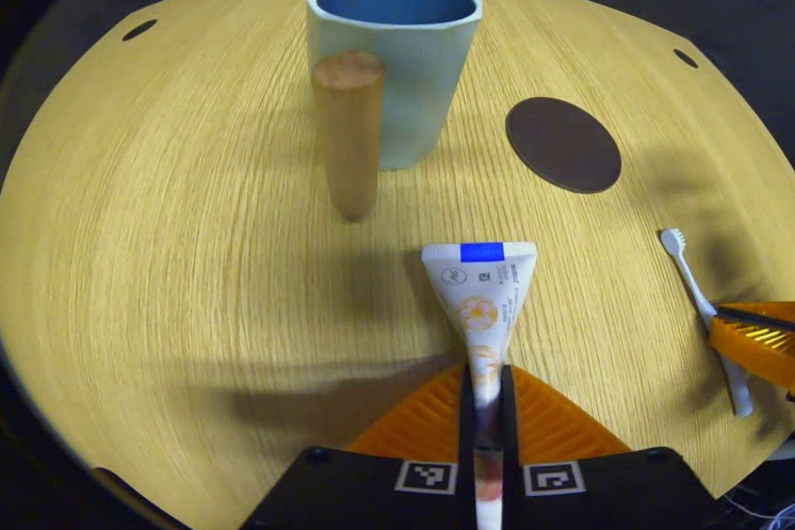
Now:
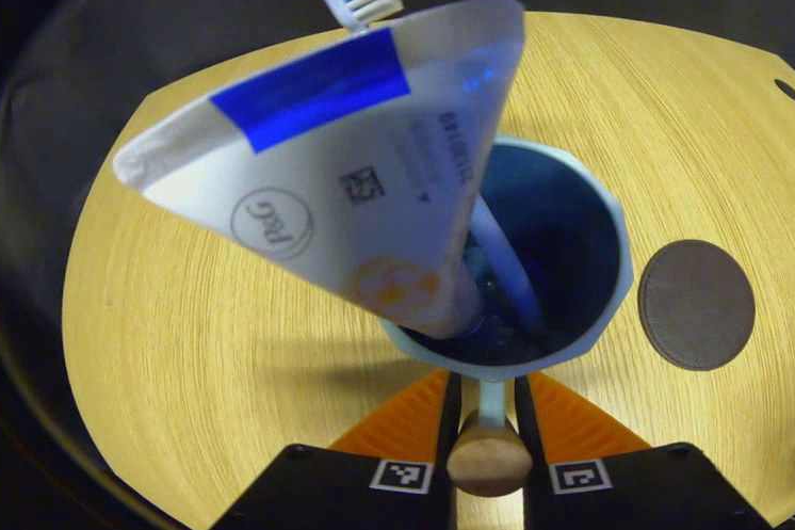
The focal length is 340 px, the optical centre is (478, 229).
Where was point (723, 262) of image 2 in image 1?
[587, 119]
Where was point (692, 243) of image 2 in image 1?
[558, 101]
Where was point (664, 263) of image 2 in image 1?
[531, 107]
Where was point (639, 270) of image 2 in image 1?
[509, 106]
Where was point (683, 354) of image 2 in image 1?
[550, 171]
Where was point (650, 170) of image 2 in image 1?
[530, 58]
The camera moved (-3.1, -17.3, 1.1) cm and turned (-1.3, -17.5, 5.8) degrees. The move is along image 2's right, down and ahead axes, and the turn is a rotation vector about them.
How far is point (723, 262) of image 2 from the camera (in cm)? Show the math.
Match in image 1: (587, 119)
Lens distortion: too large to triangulate
Estimated depth ≈ 24.1 cm
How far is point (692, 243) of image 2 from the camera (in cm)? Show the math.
Match in image 1: (558, 101)
Lens distortion: too large to triangulate
Estimated depth ≈ 25.1 cm
